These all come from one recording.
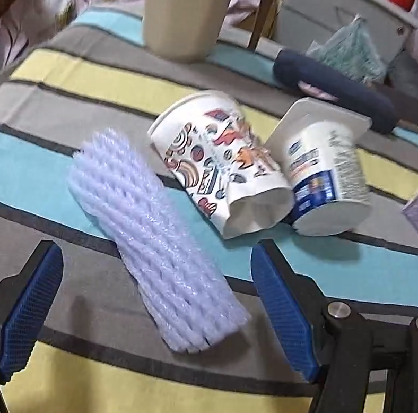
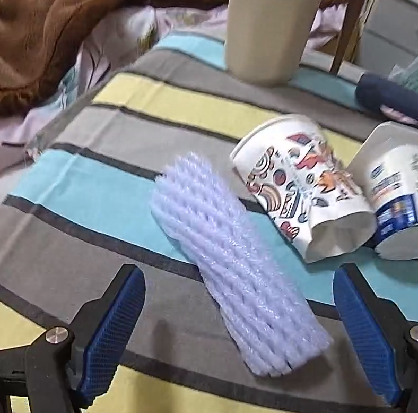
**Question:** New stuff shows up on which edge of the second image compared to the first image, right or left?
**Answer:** left

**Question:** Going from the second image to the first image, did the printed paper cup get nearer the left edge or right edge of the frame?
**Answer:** left edge

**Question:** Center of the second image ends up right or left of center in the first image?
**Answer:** left

